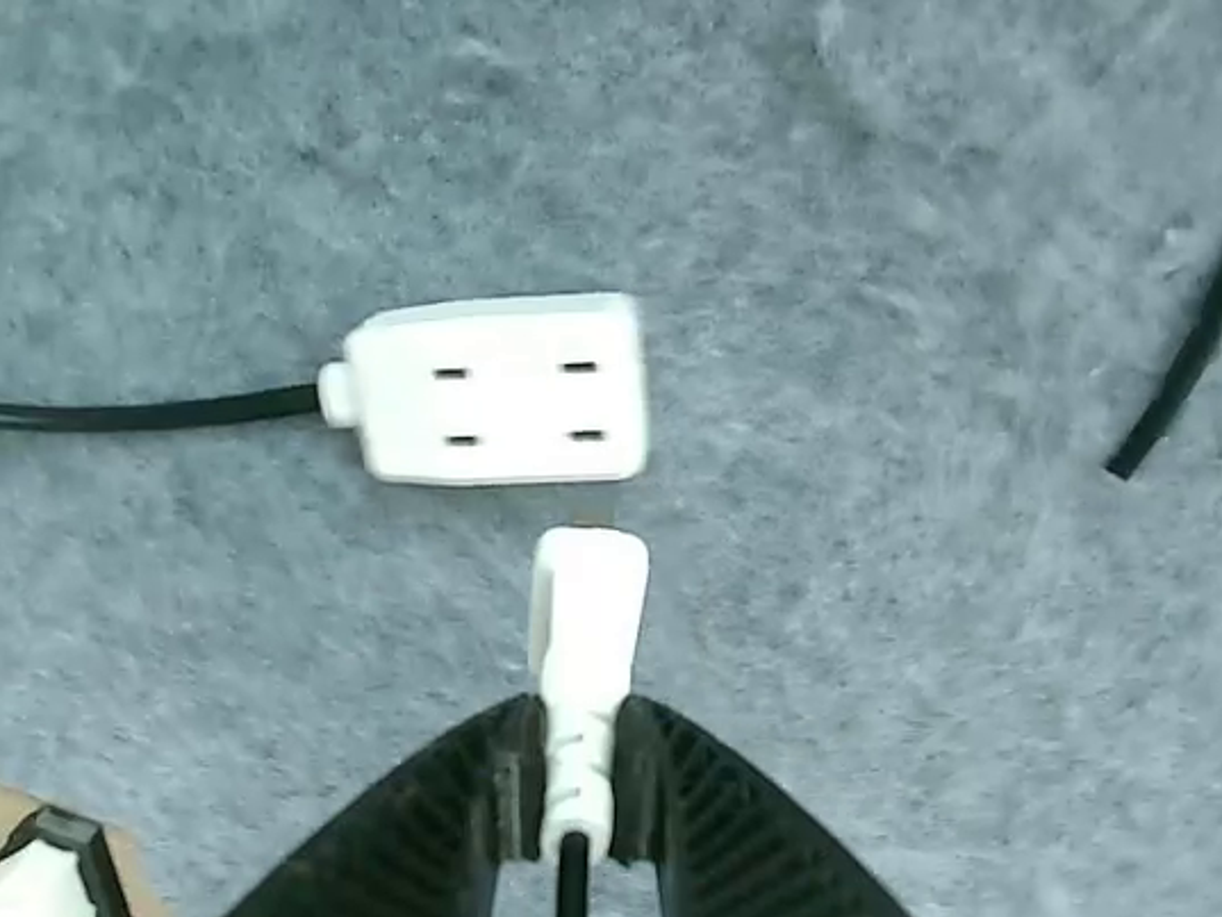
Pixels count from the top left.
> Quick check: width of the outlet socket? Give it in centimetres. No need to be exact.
3 cm
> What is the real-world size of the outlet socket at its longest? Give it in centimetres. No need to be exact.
6 cm
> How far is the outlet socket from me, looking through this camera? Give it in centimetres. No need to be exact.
19 cm
